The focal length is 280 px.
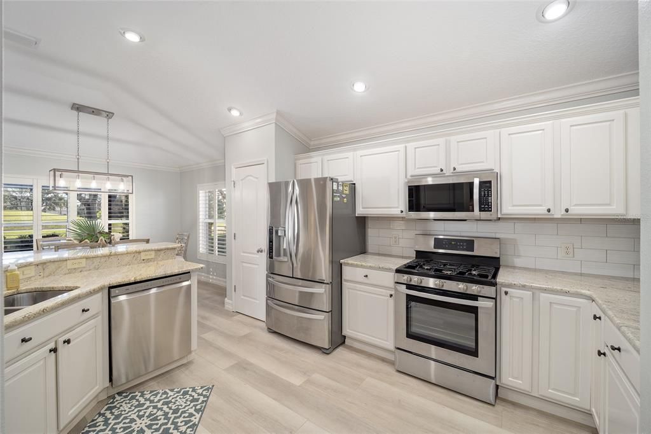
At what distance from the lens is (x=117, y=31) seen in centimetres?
234

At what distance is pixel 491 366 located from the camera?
7.14 ft

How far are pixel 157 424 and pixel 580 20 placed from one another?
4.05 m

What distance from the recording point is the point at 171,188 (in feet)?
21.7

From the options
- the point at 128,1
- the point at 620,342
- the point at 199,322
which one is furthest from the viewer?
the point at 199,322

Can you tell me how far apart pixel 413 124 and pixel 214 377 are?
3.38m

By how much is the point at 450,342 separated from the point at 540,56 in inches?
95.7

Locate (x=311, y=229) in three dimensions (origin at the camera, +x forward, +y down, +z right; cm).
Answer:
(300, 13, -15)

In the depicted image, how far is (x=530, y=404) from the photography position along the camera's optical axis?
215cm

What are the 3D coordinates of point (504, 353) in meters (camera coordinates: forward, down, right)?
(2.18, 1.08, 1.41)

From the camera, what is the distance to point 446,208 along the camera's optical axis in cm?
267

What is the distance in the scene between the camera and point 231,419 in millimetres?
2031

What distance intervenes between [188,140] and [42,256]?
117 inches

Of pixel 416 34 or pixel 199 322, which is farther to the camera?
pixel 199 322

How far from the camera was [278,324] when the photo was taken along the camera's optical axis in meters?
3.26

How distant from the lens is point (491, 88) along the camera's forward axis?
8.57ft

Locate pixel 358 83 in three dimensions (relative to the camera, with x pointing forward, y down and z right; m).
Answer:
(2.76, -1.34, 0.33)

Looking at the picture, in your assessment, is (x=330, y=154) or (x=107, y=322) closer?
(x=107, y=322)

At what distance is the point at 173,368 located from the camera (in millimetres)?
2654

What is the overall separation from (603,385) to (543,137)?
5.89ft

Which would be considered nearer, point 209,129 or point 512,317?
point 512,317

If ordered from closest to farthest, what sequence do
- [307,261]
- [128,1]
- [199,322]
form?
[128,1] → [307,261] → [199,322]

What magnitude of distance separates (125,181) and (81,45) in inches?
66.2
